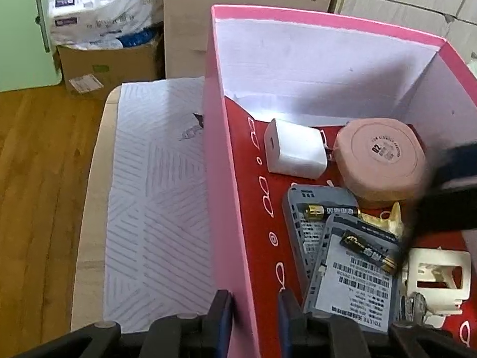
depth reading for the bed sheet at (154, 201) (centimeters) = 28
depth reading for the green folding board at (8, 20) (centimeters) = 106
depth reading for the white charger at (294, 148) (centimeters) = 28
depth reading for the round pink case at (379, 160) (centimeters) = 28
